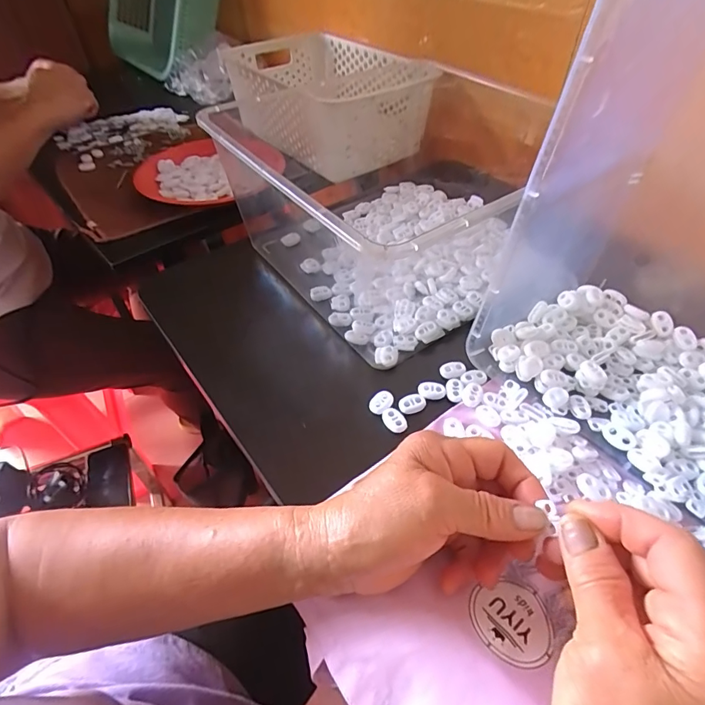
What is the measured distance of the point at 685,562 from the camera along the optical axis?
0.571 ft

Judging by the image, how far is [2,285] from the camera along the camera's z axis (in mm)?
687

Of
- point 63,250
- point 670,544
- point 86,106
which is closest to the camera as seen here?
point 670,544

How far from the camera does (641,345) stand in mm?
376

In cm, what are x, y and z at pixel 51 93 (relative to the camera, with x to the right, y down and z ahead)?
(-41.1, -35.4, 59.6)

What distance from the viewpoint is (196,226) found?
0.554m

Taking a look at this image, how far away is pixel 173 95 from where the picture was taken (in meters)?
0.872

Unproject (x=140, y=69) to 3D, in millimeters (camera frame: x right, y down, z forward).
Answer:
(-432, -578, 891)

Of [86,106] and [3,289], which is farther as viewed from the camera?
[3,289]

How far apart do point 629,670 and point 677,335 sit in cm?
30.3

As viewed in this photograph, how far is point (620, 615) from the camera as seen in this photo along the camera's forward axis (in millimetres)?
176

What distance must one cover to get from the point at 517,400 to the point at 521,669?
0.182 metres

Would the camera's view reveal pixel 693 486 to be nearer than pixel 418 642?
No

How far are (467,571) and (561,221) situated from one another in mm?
258

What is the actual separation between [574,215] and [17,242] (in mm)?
826

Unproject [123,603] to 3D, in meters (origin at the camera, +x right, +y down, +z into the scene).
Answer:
(-0.135, 0.147, 0.257)

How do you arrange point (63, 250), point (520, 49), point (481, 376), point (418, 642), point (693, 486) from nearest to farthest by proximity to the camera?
point (418, 642) → point (693, 486) → point (481, 376) → point (520, 49) → point (63, 250)

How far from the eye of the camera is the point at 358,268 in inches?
18.23

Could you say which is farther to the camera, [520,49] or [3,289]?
[3,289]

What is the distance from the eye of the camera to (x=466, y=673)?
227 mm

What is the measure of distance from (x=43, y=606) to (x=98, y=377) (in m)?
0.552

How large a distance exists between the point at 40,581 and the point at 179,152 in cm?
55.8

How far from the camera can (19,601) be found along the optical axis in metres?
0.259
